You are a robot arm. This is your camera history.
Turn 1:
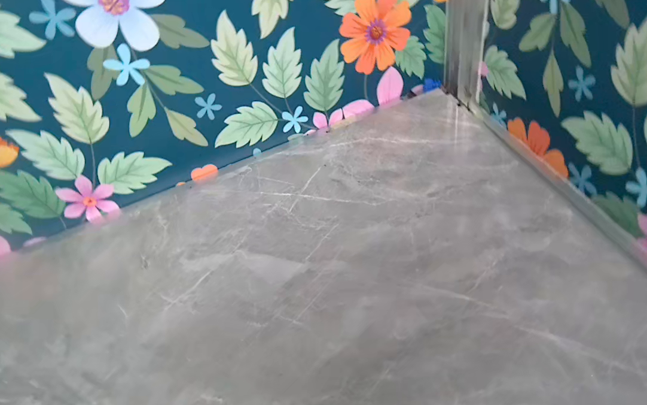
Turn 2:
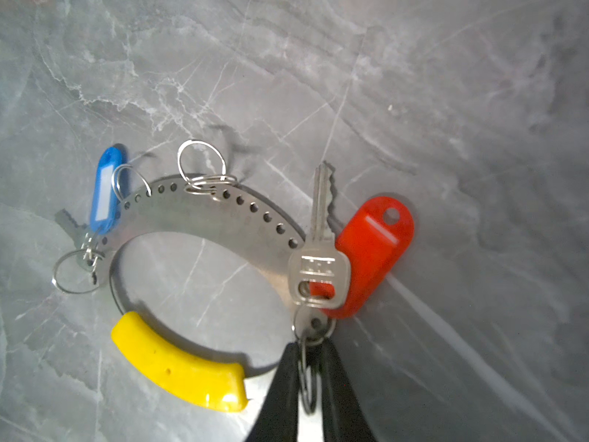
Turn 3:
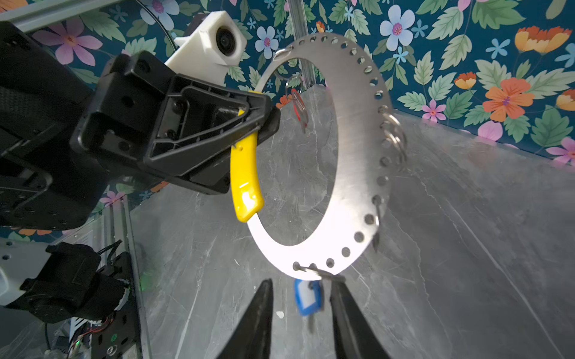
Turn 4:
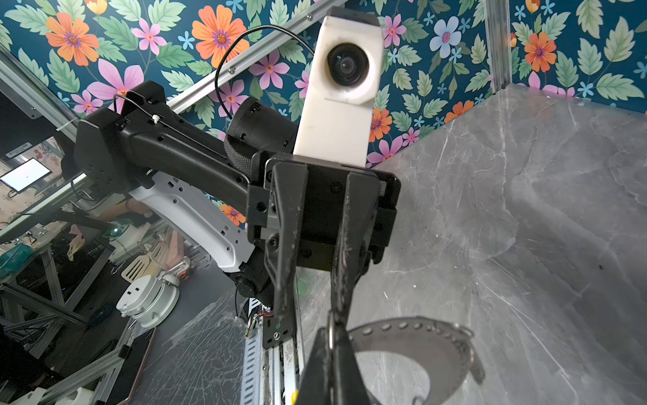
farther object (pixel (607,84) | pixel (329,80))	pixel (607,84)
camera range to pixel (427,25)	62.6 cm
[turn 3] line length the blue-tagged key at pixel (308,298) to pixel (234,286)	33.6 cm
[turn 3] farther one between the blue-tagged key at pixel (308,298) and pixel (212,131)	pixel (212,131)
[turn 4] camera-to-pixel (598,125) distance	45.2 cm
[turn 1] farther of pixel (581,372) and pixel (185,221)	pixel (185,221)
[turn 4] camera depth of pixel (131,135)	27.1 cm
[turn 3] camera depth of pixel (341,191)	8.9 cm
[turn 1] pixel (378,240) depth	35.9 cm
